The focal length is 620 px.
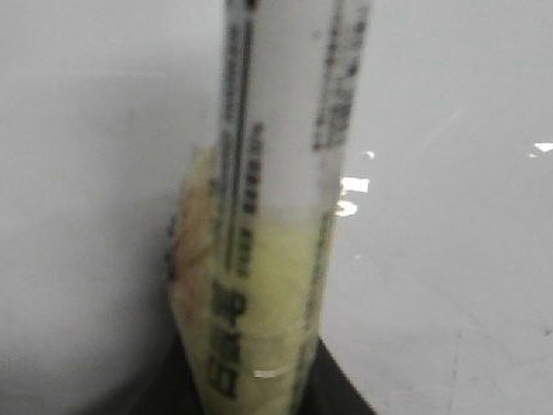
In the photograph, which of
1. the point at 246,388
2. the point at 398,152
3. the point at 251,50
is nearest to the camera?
the point at 251,50

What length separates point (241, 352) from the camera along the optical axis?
3.82 inches

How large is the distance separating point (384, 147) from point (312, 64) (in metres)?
0.050

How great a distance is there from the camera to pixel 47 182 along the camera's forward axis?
109 mm

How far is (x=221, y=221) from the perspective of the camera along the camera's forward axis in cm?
8.8

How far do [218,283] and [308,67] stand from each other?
3.6 centimetres

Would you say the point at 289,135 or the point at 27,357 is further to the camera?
the point at 27,357

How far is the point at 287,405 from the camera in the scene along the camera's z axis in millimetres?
101

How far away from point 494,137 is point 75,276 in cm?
8.4

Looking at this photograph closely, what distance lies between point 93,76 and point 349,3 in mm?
54

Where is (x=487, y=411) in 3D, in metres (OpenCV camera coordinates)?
(0.044, 0.043, 0.136)

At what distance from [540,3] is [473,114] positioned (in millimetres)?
24

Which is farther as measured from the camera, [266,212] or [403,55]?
[403,55]

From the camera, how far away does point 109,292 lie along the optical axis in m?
0.115

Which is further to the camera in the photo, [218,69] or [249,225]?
[218,69]

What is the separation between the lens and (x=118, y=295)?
115 millimetres

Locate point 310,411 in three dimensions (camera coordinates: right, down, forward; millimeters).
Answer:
(5, 28, 86)

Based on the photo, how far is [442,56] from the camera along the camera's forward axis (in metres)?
0.119

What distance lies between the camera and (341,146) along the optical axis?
82mm

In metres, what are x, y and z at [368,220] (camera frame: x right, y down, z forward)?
(0.018, 0.002, 0.123)

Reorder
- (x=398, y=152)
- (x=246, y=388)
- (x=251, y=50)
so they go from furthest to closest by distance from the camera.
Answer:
(x=398, y=152) → (x=246, y=388) → (x=251, y=50)

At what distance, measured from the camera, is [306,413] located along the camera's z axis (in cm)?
8.7

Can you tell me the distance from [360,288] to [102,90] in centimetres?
6.2
